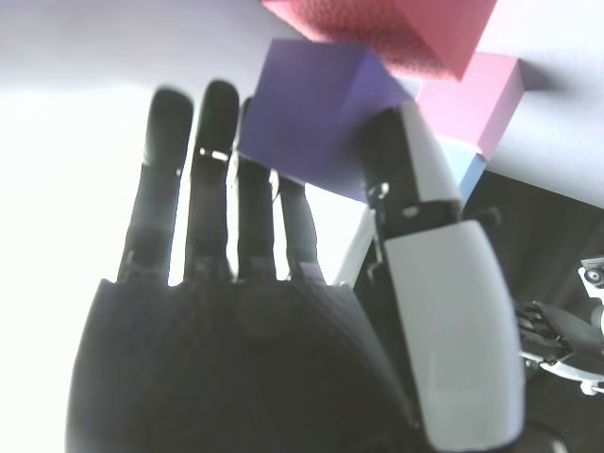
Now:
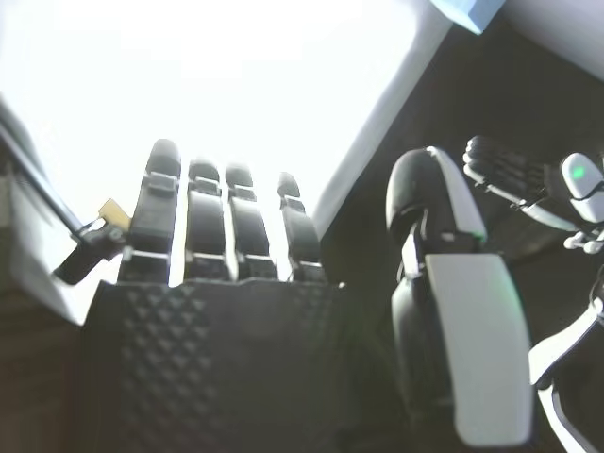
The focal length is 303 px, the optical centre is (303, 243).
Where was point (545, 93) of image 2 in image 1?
[503, 211]
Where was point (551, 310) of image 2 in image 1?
[586, 427]
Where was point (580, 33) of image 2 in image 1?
[530, 166]
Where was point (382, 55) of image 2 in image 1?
[345, 213]
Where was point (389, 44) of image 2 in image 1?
[349, 203]
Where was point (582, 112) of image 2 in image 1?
[545, 222]
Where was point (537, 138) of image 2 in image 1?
[510, 252]
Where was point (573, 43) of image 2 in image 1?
[521, 171]
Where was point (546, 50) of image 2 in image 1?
[492, 173]
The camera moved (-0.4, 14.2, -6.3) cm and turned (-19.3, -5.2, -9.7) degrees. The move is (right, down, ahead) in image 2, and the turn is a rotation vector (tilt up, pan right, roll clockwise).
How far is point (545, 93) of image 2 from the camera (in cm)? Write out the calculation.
Same point in image 1: (503, 211)
Lens distortion: too large to triangulate
Depth by eye ~ 66.6 cm
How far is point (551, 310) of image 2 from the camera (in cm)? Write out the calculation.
Same point in image 1: (586, 427)
Lens distortion: too large to triangulate
Depth by eye ~ 83.1 cm
